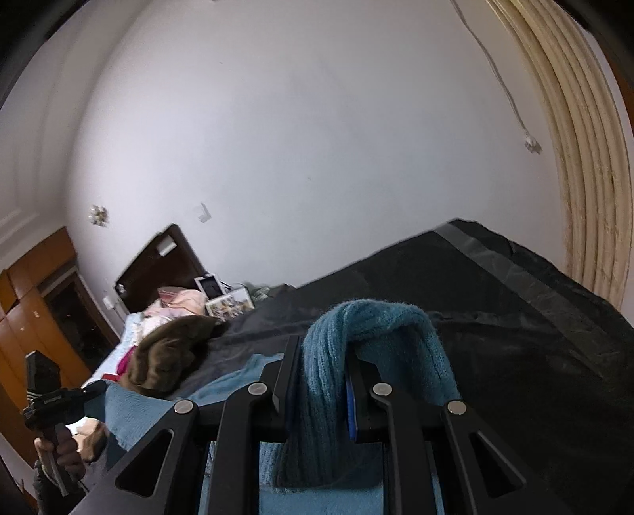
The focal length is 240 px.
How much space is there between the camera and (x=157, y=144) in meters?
1.03

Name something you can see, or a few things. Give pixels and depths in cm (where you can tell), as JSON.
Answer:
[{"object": "sweater", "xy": [377, 329], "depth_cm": 11.4}, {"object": "wardrobe", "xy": [36, 285]}, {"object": "dark headboard", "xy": [159, 254], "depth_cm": 142.3}, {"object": "brown fleece", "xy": [170, 357], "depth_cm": 47.1}]

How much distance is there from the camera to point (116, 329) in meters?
2.45

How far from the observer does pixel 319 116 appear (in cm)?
79.6

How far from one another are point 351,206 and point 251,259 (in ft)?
1.97

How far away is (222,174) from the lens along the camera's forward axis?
103.9cm

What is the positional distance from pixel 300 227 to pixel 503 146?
94.3 cm

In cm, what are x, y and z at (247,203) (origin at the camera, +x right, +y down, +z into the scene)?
(-34.3, -34.8, 108.7)

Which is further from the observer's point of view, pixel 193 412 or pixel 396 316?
pixel 396 316

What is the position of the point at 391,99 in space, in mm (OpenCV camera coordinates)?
(261, -645, 684)

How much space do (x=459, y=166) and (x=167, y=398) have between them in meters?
1.16

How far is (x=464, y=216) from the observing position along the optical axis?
825mm

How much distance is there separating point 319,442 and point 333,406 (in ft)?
0.05

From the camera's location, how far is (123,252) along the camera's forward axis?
1.63 metres

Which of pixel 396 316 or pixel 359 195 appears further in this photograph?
pixel 359 195

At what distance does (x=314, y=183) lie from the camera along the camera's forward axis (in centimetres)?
95.1

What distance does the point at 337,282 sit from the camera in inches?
21.66

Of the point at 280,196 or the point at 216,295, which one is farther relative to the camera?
the point at 216,295
